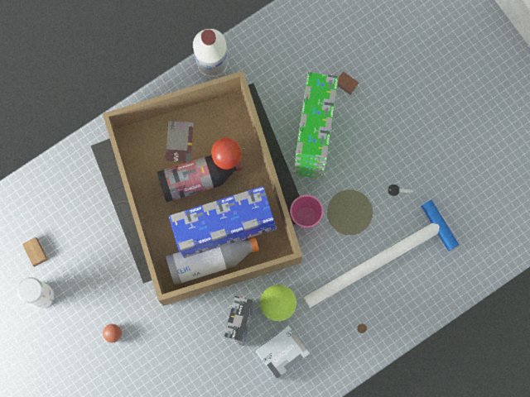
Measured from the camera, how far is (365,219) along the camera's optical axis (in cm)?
273.8

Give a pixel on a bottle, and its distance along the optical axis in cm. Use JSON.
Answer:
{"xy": [210, 52], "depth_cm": 264.7}

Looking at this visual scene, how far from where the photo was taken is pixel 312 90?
8.364 feet

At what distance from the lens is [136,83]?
12.341ft

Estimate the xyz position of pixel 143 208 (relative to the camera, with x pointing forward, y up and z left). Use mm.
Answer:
(2746, -22, 254)

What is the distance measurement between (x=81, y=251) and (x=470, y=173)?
2.734ft

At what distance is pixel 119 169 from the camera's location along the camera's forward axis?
2.641 m

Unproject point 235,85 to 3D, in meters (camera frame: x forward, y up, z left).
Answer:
(2.730, 0.236, 0.061)

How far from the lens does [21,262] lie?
2731 millimetres

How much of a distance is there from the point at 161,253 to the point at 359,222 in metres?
0.418

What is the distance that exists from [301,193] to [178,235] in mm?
299

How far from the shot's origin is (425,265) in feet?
8.942

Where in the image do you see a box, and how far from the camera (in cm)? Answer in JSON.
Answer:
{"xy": [238, 320], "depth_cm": 253.9}

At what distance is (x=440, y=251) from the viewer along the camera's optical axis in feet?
8.958

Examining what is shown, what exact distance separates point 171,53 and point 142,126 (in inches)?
40.76

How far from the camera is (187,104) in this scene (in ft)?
9.058

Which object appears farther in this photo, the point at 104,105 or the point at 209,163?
the point at 104,105

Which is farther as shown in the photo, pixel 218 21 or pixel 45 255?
pixel 218 21
